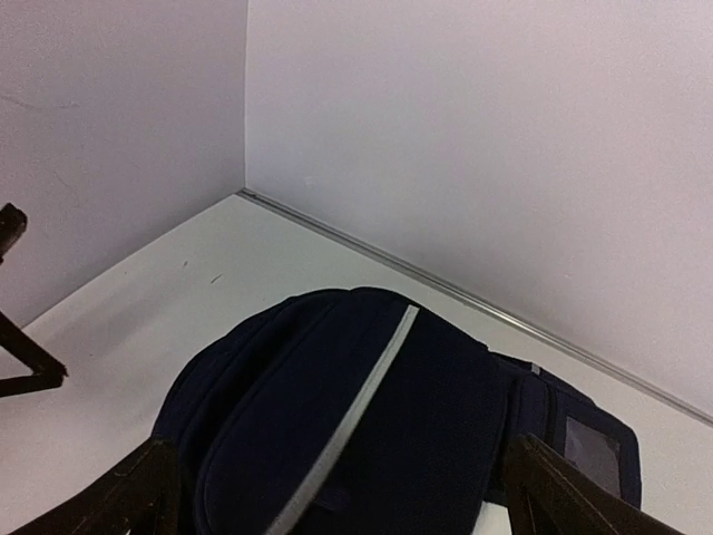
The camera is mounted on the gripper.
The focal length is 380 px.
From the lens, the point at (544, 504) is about 7 cm away.
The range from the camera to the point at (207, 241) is 62 cm.
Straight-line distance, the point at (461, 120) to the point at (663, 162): 28 cm.
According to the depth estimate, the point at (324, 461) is 24 cm from the camera.
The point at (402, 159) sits 57 cm from the camera.
